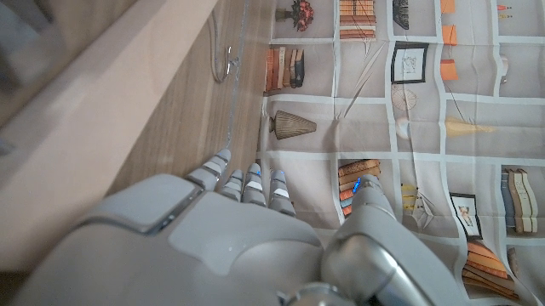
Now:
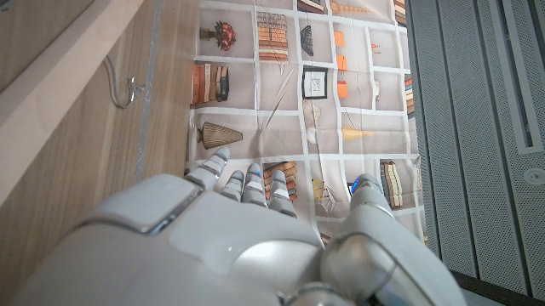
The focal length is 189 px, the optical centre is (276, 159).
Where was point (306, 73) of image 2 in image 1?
[399, 51]
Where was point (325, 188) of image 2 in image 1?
[419, 196]
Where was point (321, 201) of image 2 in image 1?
[412, 212]
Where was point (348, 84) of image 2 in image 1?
[458, 63]
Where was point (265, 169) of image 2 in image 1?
[341, 166]
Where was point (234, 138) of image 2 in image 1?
[307, 128]
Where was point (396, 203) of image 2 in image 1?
[526, 228]
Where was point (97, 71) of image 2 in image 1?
[203, 29]
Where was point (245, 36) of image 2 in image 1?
[325, 13]
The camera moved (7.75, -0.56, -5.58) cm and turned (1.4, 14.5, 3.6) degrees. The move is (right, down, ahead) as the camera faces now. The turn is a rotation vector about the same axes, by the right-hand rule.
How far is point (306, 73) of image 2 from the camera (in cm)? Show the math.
Match in image 1: (399, 51)
Lens distortion: small, but non-square pixels can throw off triangulation
Depth ≈ 67.6 cm
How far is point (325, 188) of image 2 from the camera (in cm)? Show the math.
Match in image 1: (419, 196)
Lens distortion: small
Without the rotation = (419, 196) rotated by (-1.4, -14.5, -3.6) degrees = (357, 189)
Disparity in x = 357 - 325 = 32 px
Pixels from centre = 357 - 276 = 81 px
Depth = (focal length × move right - pixels from centre × move ahead) / disparity = (189 × 7.75 - 81 × (-5.58)) / 32 = (1464.75 - (-451.98)) / 32 = 1916.73 / 32 = 59.9 cm
